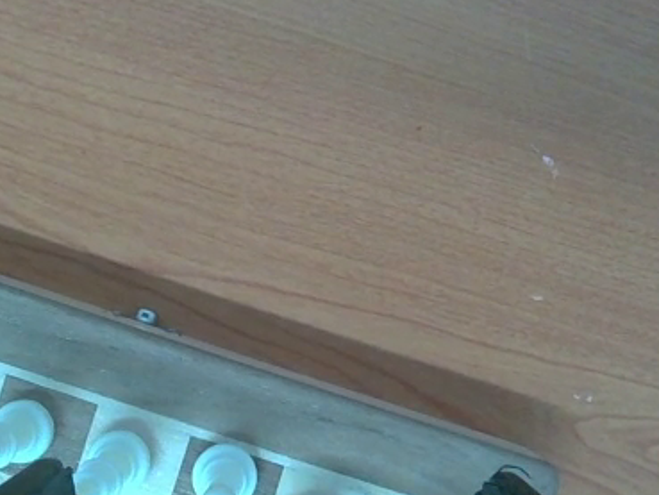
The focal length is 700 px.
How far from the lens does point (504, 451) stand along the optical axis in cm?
22.2

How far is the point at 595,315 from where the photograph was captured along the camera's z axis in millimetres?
249

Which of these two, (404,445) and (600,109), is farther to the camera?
(600,109)

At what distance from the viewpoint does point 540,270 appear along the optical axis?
249 mm

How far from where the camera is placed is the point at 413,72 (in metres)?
0.249

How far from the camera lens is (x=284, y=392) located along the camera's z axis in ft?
0.711

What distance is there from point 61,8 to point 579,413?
0.757 feet

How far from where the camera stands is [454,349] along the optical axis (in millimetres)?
245

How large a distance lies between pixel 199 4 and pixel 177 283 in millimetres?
99

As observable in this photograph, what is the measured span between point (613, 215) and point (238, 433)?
14.9 centimetres

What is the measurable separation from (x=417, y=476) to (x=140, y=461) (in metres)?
0.085

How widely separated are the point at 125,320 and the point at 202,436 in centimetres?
4.5

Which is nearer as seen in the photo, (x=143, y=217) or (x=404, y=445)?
(x=404, y=445)

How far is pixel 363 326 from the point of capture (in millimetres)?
244

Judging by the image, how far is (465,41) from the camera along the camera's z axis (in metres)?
0.251

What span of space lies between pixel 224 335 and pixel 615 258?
138mm

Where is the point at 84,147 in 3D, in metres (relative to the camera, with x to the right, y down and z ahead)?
(-0.086, -0.035, 0.241)

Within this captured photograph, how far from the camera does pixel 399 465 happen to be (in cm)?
21.8

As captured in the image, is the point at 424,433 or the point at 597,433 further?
the point at 597,433

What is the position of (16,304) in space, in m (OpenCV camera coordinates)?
(-0.099, 0.018, 0.213)

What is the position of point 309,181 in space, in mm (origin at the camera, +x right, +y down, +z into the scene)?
(-7, -23, 245)
